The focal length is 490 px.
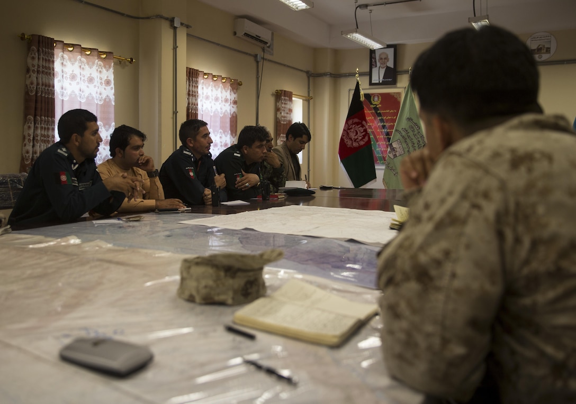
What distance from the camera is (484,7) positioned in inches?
280

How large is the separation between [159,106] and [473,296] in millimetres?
5081

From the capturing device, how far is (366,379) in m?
0.78

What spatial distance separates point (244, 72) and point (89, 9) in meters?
2.56

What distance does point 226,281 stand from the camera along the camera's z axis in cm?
110

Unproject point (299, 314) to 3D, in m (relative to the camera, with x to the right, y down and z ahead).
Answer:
(0.02, 0.23, 1.01)

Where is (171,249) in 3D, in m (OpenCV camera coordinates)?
(-0.40, 0.17, 1.70)

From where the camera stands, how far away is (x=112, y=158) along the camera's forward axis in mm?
3332

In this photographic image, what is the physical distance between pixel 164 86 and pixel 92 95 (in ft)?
2.68

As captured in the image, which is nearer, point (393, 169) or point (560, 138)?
point (560, 138)

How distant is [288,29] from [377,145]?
2.46 m

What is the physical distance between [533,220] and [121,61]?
5.21 metres

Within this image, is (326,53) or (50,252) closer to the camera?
(50,252)

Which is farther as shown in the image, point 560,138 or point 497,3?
point 497,3

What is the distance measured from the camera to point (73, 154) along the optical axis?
8.36 ft

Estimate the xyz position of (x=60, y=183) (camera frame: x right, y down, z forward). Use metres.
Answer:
(-1.09, -0.09, 2.35)

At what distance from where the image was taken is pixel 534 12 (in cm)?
692

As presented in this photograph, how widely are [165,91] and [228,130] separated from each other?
1.32m

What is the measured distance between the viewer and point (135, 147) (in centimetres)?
322

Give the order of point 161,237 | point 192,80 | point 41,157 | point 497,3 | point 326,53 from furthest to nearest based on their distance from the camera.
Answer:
point 326,53 > point 497,3 > point 192,80 > point 41,157 > point 161,237

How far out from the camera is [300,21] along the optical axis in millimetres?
7402

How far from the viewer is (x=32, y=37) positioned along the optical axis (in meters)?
4.21

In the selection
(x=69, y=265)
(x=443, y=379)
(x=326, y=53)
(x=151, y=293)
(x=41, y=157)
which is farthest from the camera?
(x=326, y=53)
